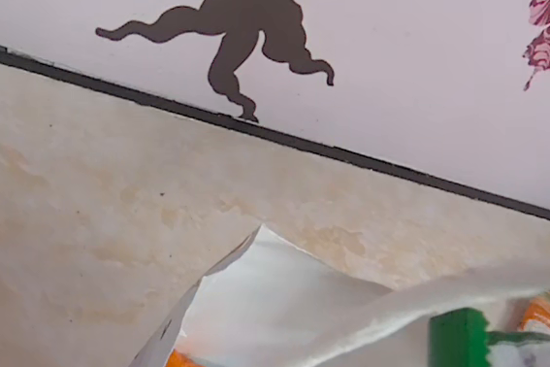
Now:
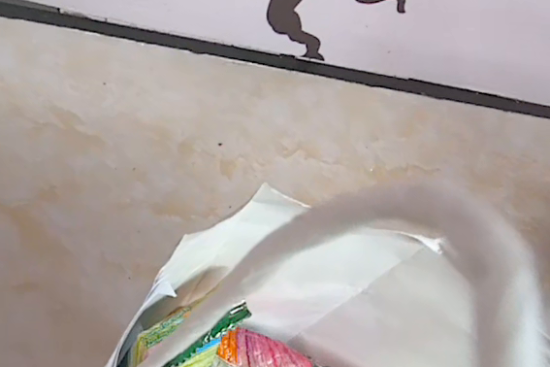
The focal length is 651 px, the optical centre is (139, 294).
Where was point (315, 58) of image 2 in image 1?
[251, 120]
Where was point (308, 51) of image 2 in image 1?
[245, 113]
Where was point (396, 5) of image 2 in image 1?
[326, 78]
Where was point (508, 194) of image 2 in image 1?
[421, 260]
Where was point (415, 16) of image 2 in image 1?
[342, 89]
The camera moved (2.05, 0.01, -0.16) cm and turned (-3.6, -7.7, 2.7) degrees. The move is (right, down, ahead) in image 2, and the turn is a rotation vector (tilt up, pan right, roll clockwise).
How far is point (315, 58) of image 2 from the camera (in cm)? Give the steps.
Same point in image 1: (251, 120)
Lens distortion: small, but non-square pixels can throw off triangulation
Estimated depth ~ 66.8 cm
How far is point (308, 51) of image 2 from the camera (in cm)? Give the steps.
Same point in image 1: (245, 113)
Lens distortion: small, but non-square pixels can throw off triangulation
Estimated depth ~ 66.1 cm
